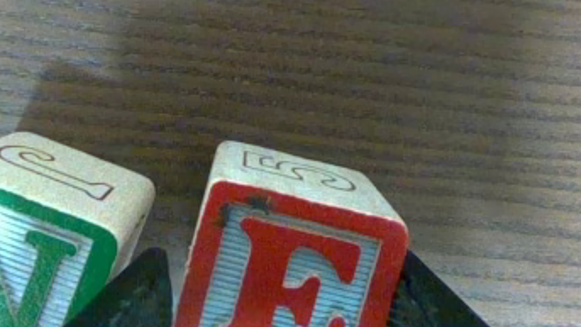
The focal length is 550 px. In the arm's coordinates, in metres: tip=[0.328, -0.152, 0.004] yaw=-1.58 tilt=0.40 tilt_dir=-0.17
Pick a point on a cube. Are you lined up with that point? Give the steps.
Cube: at (298, 241)
Where the gripper would land: (266, 281)
Error right in the picture ≈ 0.004 m
Error up in the picture ≈ 0.012 m
Picture right, in the arm's axes = (cos(yaw), sin(yaw)) = (cos(-1.58), sin(-1.58)) = (-0.009, -1.000)
Picture up, in the arm's axes = (-sin(yaw), cos(yaw)) = (1.000, -0.009)
Move = error right * picture right + error up * picture up = 0.004 * (-0.009, -1.000) + 0.012 * (1.000, -0.009) = (0.012, -0.004) m
New position = tip + move = (0.328, -0.152) + (0.012, -0.004) = (0.340, -0.156) m
Distance to move = sqrt(0.012^2 + (-0.004)^2) = 0.013 m
Lined up (within 0.02 m)? 0.013 < 0.02, so yes
